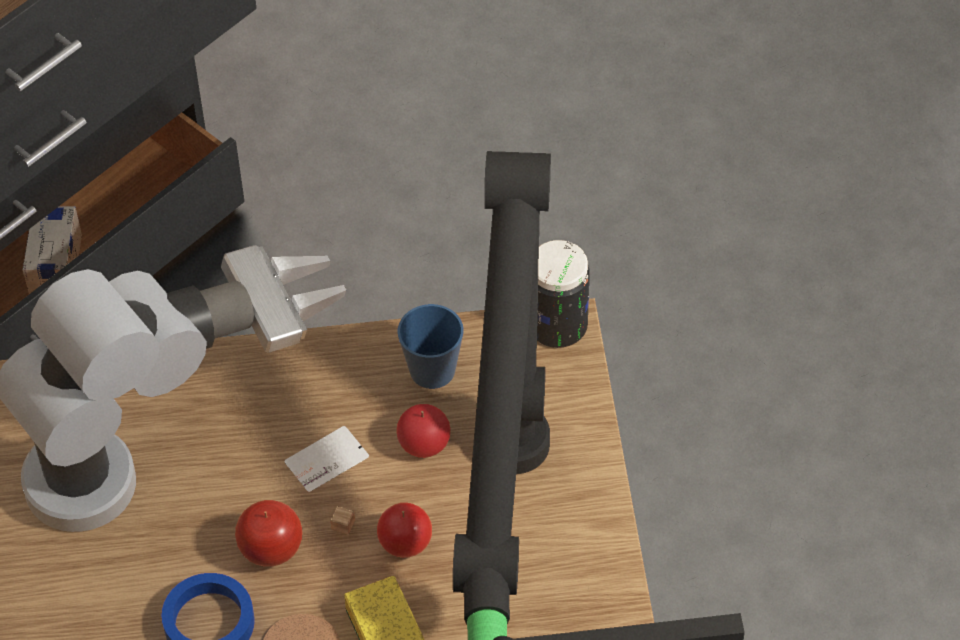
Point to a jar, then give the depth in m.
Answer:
[562,294], 2.943 m

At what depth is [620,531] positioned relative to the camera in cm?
287.8

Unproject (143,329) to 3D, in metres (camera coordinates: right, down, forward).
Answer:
(-0.364, 0.010, 2.711)

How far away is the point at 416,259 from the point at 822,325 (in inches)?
24.97

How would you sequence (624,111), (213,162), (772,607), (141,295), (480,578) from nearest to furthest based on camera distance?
(480,578) < (141,295) < (772,607) < (213,162) < (624,111)

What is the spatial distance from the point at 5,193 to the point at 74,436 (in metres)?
0.649

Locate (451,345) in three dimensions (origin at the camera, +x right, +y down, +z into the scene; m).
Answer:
(-0.034, 0.031, 3.002)

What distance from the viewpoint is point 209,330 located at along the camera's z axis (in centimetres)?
286.5

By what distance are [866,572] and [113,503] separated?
1192 mm

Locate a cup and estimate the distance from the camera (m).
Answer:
(431, 344), 3.018 m

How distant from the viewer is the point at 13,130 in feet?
10.624

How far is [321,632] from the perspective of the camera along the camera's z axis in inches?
110.28

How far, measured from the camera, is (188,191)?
3.806 metres

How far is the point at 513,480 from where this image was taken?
2.685 m

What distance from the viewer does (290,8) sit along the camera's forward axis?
4215 millimetres

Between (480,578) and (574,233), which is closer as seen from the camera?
(480,578)

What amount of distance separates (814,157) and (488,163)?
1445 mm

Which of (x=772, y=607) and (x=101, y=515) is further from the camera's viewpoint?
(x=772, y=607)

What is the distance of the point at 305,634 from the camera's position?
110.23 inches
